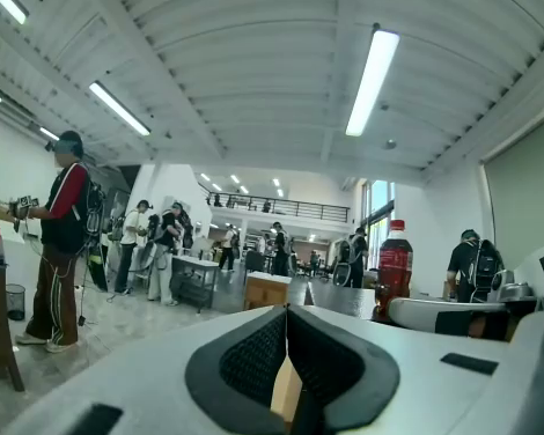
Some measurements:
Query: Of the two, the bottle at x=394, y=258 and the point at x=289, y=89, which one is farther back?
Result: point at x=289, y=89
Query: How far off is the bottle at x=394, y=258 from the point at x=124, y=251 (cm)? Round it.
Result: 323
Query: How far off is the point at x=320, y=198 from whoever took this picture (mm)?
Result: 4222
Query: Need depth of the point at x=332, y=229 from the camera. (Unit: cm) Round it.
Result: 414
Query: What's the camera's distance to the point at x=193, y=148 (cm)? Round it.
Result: 316
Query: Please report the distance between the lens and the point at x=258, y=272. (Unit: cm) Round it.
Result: 287
